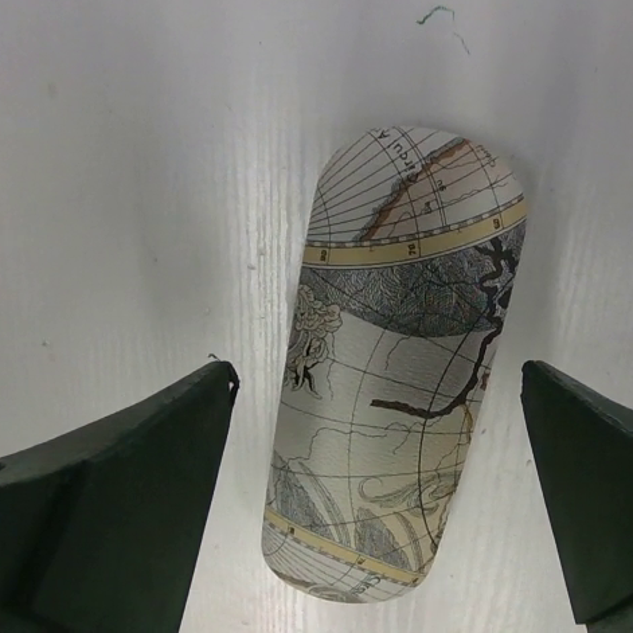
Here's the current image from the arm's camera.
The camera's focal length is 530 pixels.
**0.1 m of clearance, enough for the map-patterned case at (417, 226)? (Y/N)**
Y

